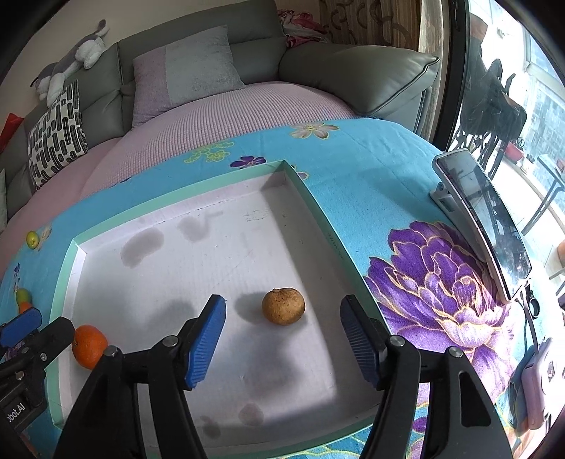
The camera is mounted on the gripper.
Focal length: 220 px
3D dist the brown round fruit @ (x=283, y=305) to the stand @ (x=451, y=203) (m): 0.222
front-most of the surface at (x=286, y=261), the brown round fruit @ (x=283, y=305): brown round fruit @ (x=283, y=305)
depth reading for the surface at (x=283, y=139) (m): 0.306
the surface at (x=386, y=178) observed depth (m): 0.227
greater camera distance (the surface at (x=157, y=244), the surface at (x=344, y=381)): surface at (x=157, y=244)
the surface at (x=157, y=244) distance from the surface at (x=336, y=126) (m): 0.330
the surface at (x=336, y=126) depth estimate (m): 0.329
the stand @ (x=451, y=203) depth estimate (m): 0.192
